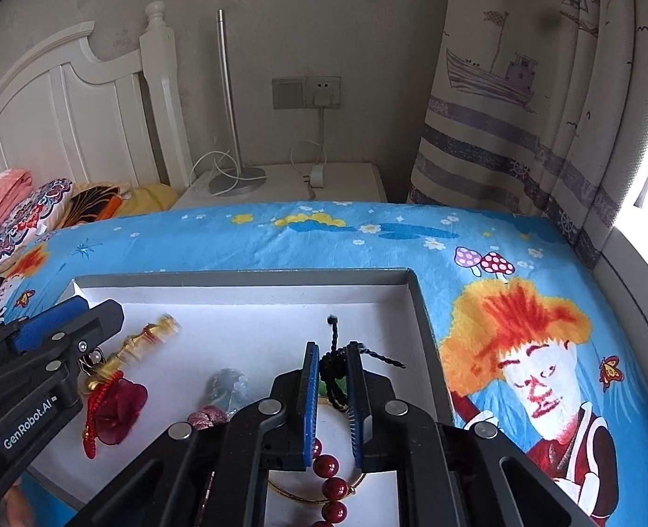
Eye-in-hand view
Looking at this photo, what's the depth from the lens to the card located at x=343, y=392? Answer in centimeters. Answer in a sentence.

I can't spot any card.

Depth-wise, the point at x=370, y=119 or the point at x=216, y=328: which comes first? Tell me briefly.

Going with the point at x=216, y=328.

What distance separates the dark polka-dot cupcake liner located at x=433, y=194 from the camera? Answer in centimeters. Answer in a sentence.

I can't answer that: there isn't a dark polka-dot cupcake liner in the photo.

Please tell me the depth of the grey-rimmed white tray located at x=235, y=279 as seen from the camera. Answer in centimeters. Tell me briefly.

Roughly 19 centimeters.

